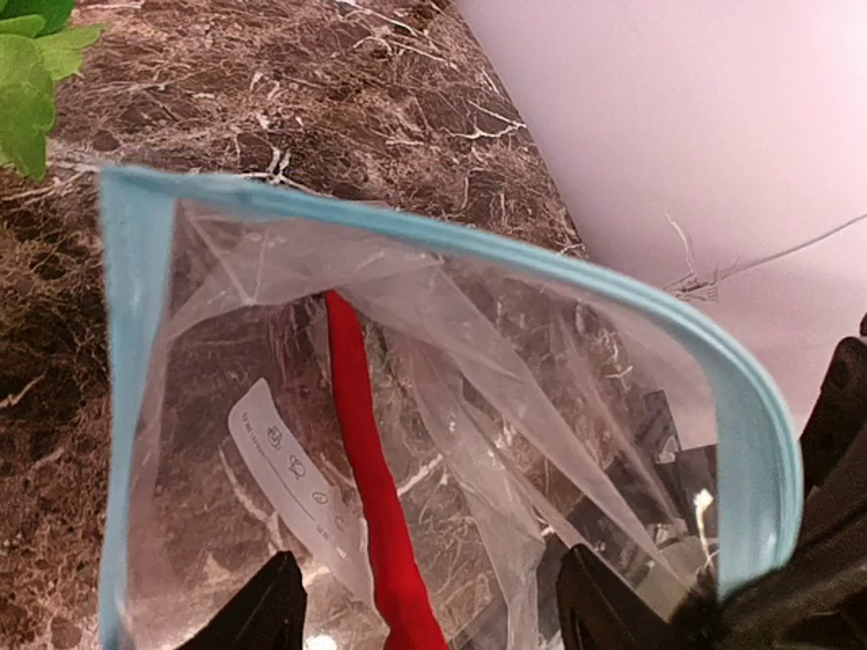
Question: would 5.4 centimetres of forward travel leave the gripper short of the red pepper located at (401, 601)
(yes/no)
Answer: Yes.

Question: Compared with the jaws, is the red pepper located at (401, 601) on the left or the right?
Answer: left

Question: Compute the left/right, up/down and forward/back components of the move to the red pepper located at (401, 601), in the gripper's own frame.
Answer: Left 1.5 centimetres, down 16.0 centimetres and forward 9.2 centimetres.

